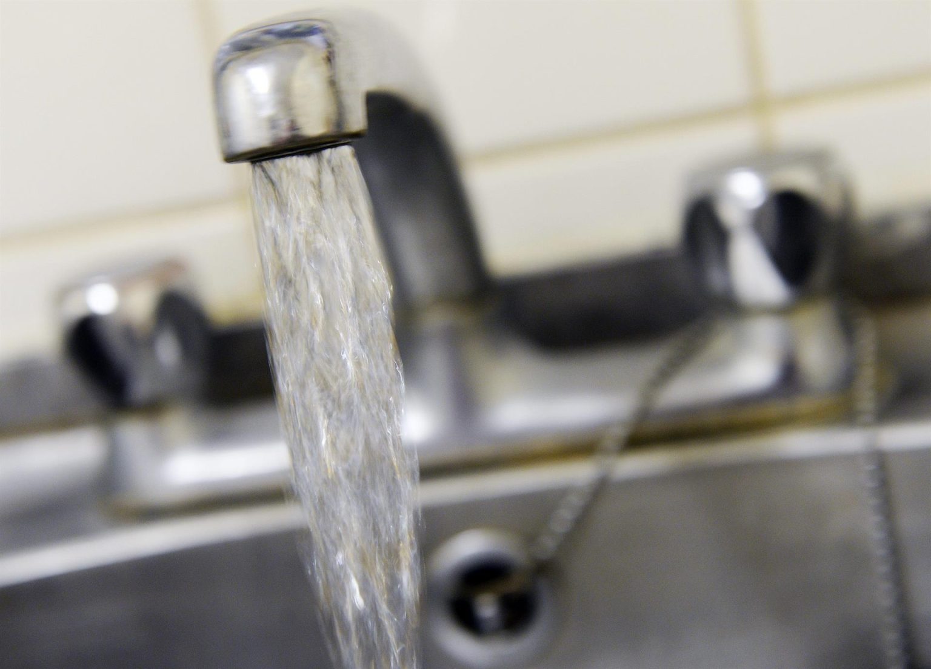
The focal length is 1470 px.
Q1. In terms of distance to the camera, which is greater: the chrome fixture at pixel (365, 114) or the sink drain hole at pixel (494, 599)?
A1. The sink drain hole

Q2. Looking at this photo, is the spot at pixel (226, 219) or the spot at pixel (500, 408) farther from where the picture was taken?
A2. The spot at pixel (226, 219)

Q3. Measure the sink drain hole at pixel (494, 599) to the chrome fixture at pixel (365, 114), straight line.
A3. About 0.155 m

